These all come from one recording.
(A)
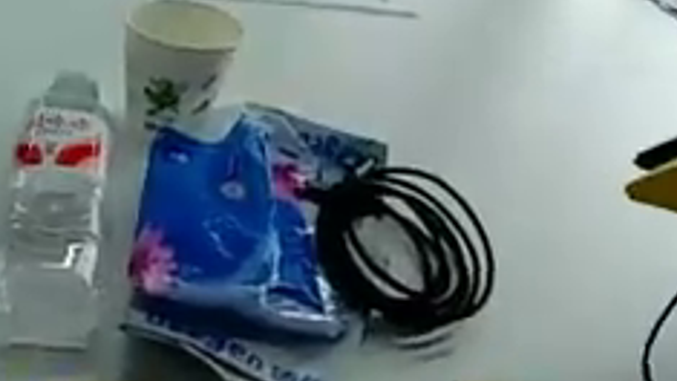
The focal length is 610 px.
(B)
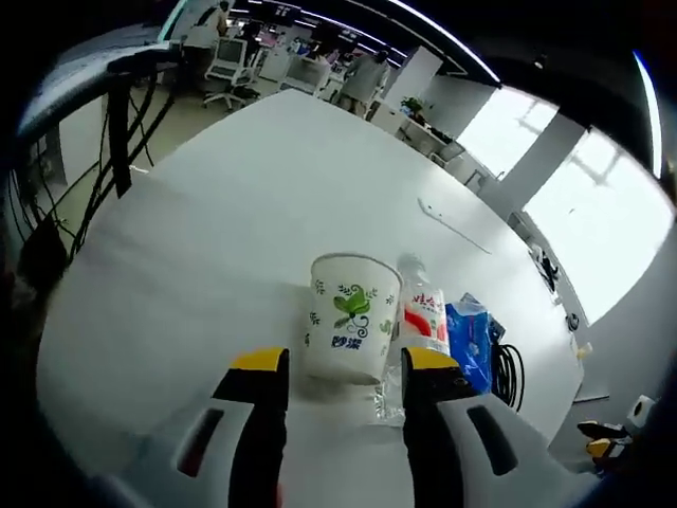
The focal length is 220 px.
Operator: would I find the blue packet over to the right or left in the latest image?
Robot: Right.
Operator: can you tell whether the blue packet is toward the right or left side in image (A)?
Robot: Left.
